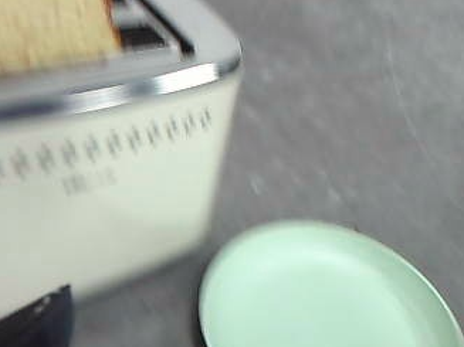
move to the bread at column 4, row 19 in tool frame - 15 cm left; 3 cm up; 24 cm forward
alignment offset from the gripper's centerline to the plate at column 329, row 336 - 4 cm right; 21 cm down
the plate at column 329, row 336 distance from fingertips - 37 cm
